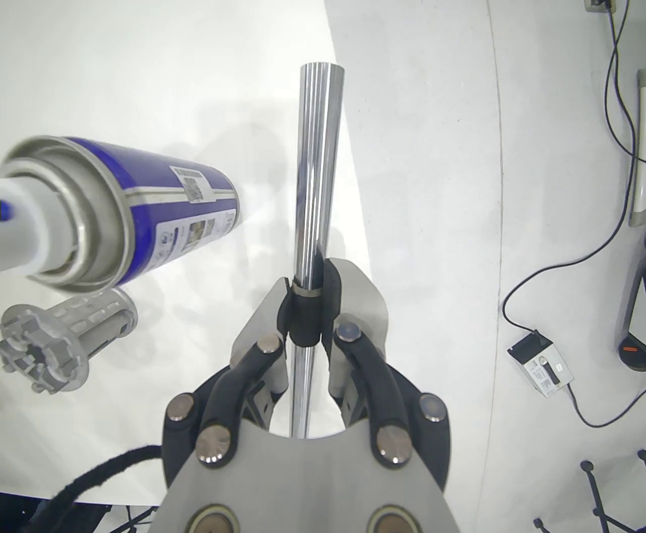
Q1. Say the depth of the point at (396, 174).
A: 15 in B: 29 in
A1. B

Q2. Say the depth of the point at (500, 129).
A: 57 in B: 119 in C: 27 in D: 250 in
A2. C

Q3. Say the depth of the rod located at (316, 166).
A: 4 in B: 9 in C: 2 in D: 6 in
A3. A

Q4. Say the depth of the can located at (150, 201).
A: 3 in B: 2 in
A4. A

